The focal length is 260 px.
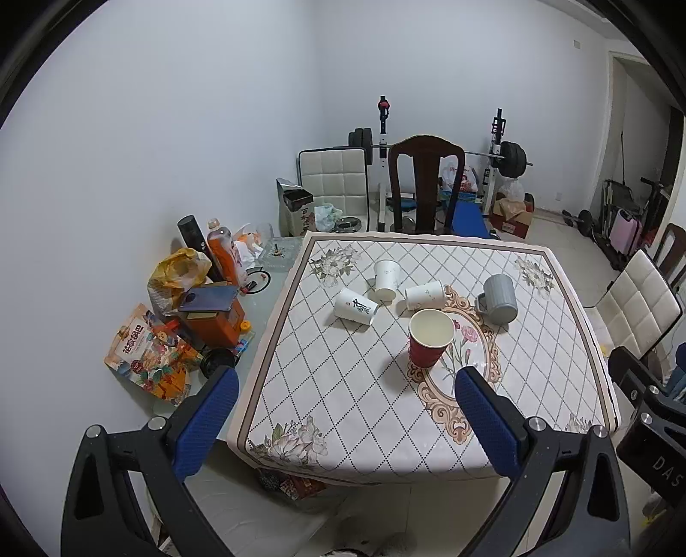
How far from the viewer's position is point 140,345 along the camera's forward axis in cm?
44.4

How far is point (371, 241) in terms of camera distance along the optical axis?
2.804ft

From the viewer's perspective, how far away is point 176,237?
606 mm

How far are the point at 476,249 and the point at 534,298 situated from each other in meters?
0.259

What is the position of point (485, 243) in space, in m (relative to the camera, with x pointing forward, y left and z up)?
(0.807, -0.489, 0.162)

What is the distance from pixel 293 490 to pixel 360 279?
0.646m

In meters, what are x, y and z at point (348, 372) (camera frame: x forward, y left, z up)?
(0.536, -0.008, -0.173)

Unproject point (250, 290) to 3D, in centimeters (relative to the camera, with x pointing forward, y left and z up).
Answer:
(74.5, 27.9, 0.0)

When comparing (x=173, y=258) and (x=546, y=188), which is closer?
(x=173, y=258)

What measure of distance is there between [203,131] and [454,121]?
2143 millimetres

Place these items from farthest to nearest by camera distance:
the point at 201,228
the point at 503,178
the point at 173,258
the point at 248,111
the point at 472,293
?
1. the point at 503,178
2. the point at 248,111
3. the point at 201,228
4. the point at 472,293
5. the point at 173,258

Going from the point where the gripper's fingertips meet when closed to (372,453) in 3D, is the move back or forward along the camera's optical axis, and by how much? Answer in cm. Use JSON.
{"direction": "forward", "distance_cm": 27.8}

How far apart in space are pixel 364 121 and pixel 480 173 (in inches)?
48.43

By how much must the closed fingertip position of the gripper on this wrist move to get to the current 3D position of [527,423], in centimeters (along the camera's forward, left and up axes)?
(-6.5, -6.3, -1.1)

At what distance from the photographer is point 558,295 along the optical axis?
0.612m

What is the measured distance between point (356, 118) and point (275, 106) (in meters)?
1.190

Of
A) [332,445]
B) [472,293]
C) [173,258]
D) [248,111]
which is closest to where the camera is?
[332,445]

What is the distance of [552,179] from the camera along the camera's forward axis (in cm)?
200.0

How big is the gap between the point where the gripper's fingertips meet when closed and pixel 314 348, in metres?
0.468

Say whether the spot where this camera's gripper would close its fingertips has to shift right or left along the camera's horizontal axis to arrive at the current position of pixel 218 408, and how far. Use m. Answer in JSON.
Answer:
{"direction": "left", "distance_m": 0.050}

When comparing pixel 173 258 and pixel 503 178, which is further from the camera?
pixel 503 178

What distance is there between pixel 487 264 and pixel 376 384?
51.8 centimetres

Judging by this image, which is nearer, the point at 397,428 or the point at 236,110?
the point at 397,428

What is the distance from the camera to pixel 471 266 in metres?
0.733

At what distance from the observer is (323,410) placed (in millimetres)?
479

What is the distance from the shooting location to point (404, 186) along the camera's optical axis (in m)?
2.440

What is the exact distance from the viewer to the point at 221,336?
0.565m
